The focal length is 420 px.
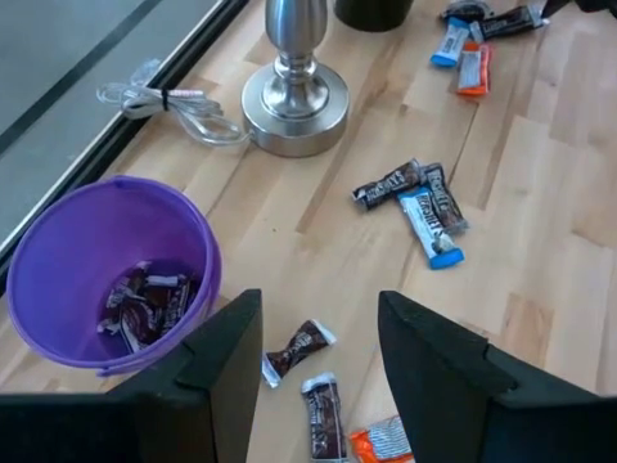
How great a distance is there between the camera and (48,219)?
0.31 meters

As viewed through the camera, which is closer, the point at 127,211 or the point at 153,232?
the point at 127,211

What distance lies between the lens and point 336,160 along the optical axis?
48.4 cm

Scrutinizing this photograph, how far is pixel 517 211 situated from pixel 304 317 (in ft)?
0.85

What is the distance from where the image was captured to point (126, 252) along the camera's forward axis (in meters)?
0.39

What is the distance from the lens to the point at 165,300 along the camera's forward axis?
1.247 ft

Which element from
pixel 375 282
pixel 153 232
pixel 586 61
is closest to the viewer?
pixel 153 232

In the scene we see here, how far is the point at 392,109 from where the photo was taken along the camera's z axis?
0.52 metres

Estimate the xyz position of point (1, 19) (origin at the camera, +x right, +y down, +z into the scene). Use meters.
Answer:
(-1.456, -1.005, 1.881)

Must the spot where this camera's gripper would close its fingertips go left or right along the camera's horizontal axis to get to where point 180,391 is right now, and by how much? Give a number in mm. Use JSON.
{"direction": "left", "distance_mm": 22}

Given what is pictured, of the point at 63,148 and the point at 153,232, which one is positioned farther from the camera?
the point at 63,148

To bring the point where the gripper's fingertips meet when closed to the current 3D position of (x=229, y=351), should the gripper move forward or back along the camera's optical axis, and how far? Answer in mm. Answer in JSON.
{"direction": "back", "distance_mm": 40}

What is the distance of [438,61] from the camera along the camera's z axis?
55.3 cm

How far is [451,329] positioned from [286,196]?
38.4 centimetres

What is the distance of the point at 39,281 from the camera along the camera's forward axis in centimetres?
30.6

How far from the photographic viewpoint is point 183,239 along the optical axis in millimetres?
378

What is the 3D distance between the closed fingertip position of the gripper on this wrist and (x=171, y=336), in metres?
0.19

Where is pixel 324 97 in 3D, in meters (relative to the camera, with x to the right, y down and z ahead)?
(0.018, -0.153, 0.477)

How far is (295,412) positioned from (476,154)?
349mm

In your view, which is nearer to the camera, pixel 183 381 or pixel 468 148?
pixel 183 381

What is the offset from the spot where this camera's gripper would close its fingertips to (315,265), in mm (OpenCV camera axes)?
(3, 14, 311)

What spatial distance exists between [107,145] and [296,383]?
334mm

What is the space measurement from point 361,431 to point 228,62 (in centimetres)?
46.9

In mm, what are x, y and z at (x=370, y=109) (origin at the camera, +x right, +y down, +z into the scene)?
(77, -151, 522)

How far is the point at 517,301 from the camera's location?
0.41m

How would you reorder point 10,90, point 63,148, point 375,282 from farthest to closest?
point 10,90 > point 63,148 > point 375,282

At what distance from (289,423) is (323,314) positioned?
0.10 metres
